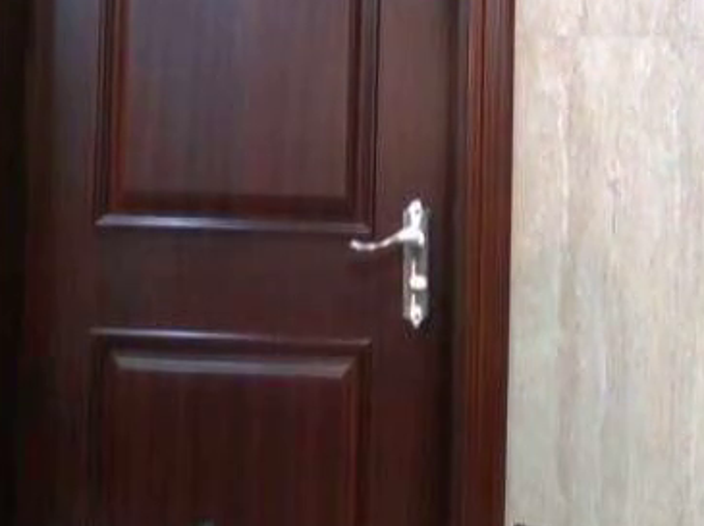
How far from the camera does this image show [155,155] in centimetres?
101.8

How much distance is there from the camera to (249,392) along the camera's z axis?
98.9cm

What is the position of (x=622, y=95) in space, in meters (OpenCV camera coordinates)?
(0.386, -0.178, 0.924)

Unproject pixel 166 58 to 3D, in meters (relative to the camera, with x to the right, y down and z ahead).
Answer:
(-0.299, -0.246, 1.031)

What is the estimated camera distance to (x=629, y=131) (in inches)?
36.16

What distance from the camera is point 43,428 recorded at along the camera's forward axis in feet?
3.230

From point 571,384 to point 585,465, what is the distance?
0.287 feet

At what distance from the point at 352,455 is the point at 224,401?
0.698 feet

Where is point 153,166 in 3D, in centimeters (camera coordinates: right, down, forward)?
(-31.9, -11.5, 101.7)

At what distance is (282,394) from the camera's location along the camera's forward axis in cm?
98.8

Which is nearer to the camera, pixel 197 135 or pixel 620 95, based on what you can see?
pixel 620 95

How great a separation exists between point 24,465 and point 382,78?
743 mm

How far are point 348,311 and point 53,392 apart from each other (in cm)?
48.6

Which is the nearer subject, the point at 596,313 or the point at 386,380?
the point at 596,313

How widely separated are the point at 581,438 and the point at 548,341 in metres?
0.112

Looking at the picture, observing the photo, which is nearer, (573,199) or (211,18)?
(573,199)

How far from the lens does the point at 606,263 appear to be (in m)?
0.902

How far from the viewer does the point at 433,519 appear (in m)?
0.971

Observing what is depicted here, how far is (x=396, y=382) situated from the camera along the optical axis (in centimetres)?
98.7

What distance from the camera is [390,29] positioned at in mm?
1030

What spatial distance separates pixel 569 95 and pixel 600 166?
0.089 meters
